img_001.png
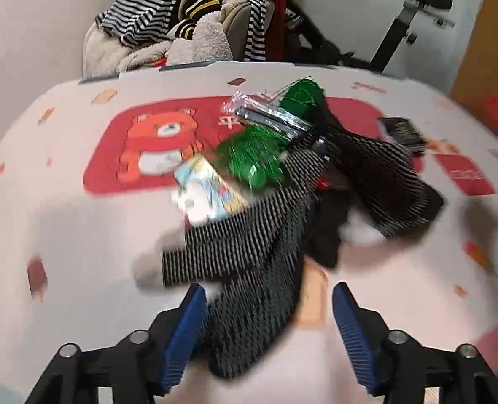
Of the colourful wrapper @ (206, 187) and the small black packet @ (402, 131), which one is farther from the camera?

the small black packet

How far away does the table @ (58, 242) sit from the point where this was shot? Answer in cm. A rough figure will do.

around 17 centimetres

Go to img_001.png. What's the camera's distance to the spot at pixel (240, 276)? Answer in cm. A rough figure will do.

around 15 centimetres

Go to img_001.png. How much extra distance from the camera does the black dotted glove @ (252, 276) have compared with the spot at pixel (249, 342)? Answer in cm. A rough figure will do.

around 2 centimetres

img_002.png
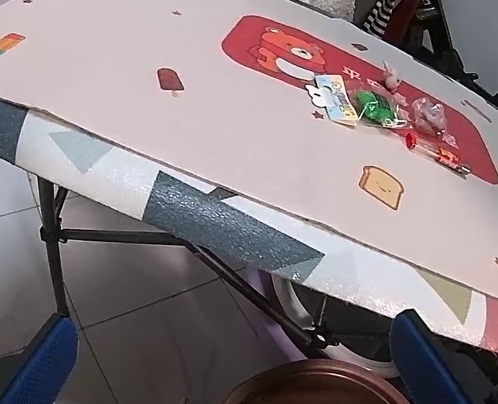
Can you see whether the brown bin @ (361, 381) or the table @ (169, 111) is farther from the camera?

the brown bin

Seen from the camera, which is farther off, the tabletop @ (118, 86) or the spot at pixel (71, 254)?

the spot at pixel (71, 254)

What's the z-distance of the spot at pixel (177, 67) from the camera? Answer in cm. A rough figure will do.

around 34 centimetres

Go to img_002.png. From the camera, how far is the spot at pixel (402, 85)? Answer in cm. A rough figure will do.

around 51 centimetres

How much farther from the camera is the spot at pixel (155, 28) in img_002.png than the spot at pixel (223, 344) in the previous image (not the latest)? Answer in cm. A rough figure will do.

26 centimetres

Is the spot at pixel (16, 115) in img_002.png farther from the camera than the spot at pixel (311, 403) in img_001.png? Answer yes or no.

yes

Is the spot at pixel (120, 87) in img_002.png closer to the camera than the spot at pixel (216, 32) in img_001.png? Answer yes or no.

yes

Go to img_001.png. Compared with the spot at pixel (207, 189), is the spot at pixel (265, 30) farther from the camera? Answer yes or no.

yes

